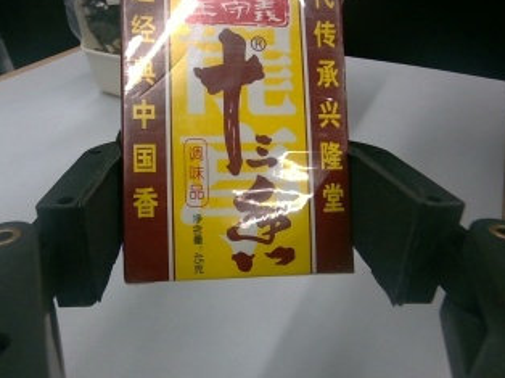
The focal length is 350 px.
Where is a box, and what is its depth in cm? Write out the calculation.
Pixel: (237, 203)
Endpoints: (123, 138), (346, 129)
Size in pixels = sqrt((346 - 123)^2 + (138 - 129)^2) = 223 px
Real size: about 5.5 cm
Depth = focal length * real size / size in pixels = 350 * 5.5 / 223 = 8.6 cm
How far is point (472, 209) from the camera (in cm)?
22.1
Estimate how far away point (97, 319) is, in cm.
17.3
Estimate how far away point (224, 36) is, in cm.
8.9
